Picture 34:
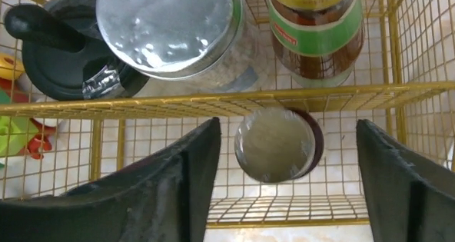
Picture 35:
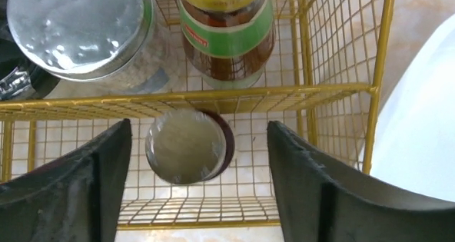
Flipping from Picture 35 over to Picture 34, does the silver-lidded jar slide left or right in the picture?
right
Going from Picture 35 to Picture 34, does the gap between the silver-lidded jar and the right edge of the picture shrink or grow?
shrink
